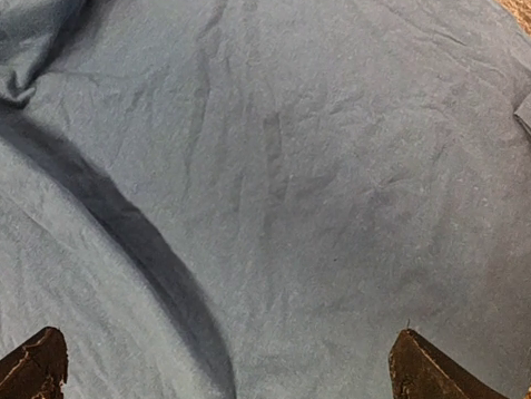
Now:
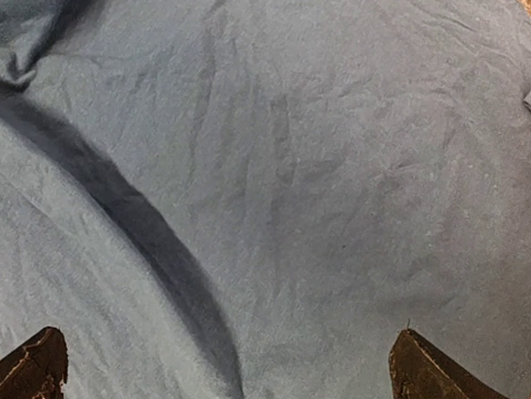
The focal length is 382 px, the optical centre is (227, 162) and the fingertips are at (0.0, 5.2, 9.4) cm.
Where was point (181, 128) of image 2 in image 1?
[177, 146]
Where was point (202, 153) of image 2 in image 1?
[197, 170]
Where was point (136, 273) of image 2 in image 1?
[134, 287]
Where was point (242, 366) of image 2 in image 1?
[236, 375]
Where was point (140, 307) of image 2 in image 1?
[138, 318]
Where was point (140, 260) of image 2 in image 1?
[138, 274]
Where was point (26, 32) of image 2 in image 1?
[25, 51]
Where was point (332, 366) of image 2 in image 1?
[323, 375]
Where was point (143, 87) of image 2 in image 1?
[139, 105]
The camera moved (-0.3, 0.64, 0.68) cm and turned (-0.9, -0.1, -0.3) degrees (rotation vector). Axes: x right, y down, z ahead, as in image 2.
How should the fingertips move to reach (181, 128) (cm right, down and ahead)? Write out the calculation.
In image 1: (177, 146)
Lens distortion: small
With the camera's turn undone = (177, 146) rotated by (0.9, 0.1, 0.3) degrees = (178, 140)
Shift in y = 140 − 128 = 12 px
Pixels from centre = 140 − 162 = -22 px
Depth = (focal length × move down − pixels from centre × move ahead) / shift = (382 × 0.64 − (-22) × 0.68) / 12 = (244.48 − (-14.96)) / 12 = 259.44 / 12 = 21.6 cm
Right of the camera = (x − centre x) × depth / focal length = (181 − 227) × 21.6 / 382 = -2.6 cm
Down from the camera = (y − centre y) × depth / focal length = (128 − 162) × 21.6 / 382 = -1.9 cm
Offset = (right, down, depth) − fingertips = (-2.6, -1.9, 21.6) − (0.0, 5.2, 9.4) = (-2.6, -7.1, 12.2) cm
Between the fingers? no
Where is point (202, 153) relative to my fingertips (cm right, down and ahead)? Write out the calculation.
In image 1: (197, 170)
Lens distortion: small
With the camera's turn undone = (197, 170) rotated by (0.9, 0.1, 0.3) degrees = (198, 164)
Shift in y = 164 − 153 = 11 px
Pixels from centre = 164 − 162 = 2 px
Depth = (focal length × move down − pixels from centre × move ahead) / shift = (382 × 0.64 − 2 × 0.68) / 11 = (244.48 − 1.36) / 11 = 243.12 / 11 = 22.1 cm
Right of the camera = (x − centre x) × depth / focal length = (202 − 227) × 22.1 / 382 = -1.4 cm
Down from the camera = (y − centre y) × depth / focal length = (153 − 162) × 22.1 / 382 = -0.5 cm
Offset = (right, down, depth) − fingertips = (-1.4, -0.5, 22.1) − (0.0, 5.2, 9.4) = (-1.4, -5.7, 12.7) cm
Between the fingers? no
